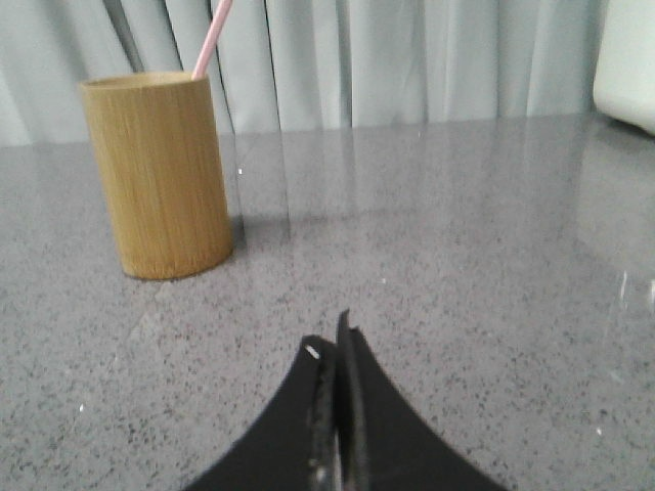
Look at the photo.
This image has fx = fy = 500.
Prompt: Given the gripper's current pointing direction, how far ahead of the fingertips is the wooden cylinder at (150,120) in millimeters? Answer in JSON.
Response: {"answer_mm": 210}

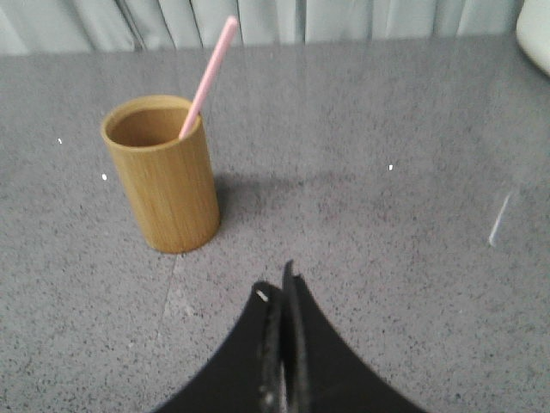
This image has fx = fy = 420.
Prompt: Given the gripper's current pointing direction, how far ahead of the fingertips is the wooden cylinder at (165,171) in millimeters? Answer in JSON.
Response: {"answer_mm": 229}

